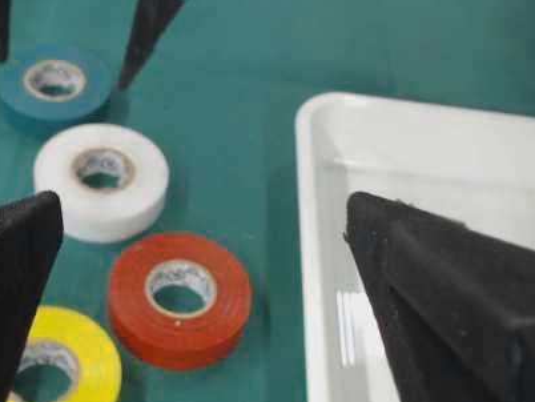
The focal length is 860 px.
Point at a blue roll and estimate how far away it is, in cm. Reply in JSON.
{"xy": [55, 87], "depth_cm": 53.5}
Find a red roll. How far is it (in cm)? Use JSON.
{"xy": [169, 340], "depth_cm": 41.0}
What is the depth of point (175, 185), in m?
0.50
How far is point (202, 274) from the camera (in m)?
0.44
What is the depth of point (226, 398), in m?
0.41
